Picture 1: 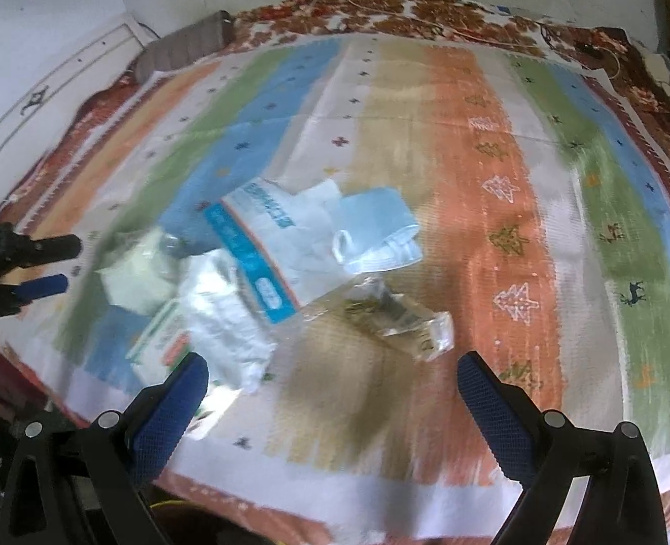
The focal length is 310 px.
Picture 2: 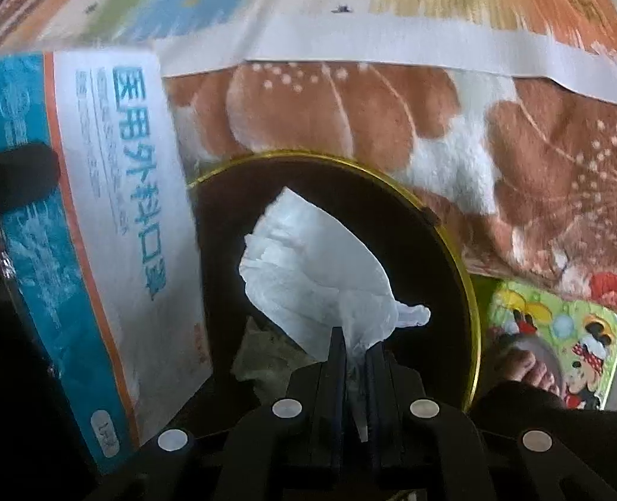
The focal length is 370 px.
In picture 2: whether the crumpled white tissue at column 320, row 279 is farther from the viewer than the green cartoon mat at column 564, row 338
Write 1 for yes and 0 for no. 0
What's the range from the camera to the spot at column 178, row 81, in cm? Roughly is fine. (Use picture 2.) approximately 23 centimetres
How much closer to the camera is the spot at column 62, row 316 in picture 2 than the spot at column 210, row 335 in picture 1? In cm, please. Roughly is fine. 10 centimetres
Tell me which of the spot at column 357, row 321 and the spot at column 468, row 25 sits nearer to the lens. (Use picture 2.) the spot at column 357, row 321
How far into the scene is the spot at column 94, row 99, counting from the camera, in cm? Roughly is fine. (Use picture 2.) approximately 11 centimetres
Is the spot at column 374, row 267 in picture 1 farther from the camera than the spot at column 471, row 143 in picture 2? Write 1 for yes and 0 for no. 1
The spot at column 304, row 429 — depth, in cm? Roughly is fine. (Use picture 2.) approximately 7 centimetres
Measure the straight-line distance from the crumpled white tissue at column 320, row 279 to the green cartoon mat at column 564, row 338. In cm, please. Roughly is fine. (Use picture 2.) approximately 43 centimetres
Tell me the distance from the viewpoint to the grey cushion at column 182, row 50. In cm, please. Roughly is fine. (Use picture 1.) approximately 77 centimetres
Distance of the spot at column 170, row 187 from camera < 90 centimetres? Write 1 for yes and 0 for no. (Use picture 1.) 1
